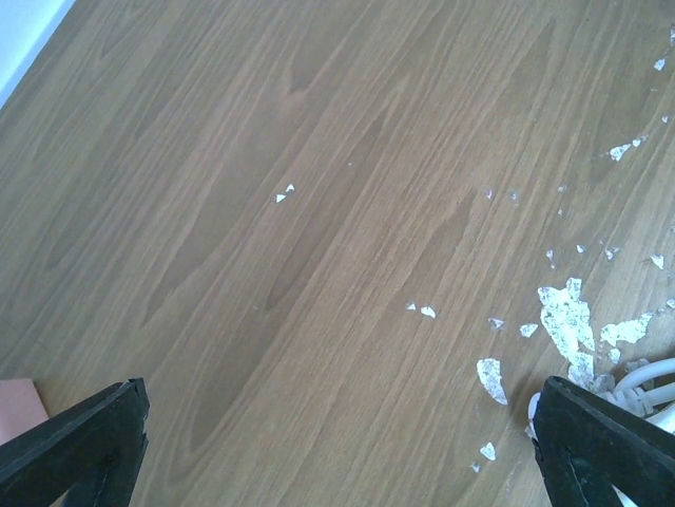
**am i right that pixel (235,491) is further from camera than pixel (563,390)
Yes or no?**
yes

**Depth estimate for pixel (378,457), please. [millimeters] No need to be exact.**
238

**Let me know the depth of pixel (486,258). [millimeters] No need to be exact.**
253

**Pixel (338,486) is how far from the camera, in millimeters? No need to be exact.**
238

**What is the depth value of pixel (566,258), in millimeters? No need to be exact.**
246

